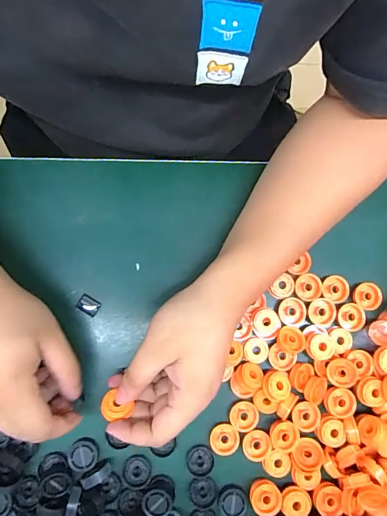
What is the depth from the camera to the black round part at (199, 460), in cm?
33.2
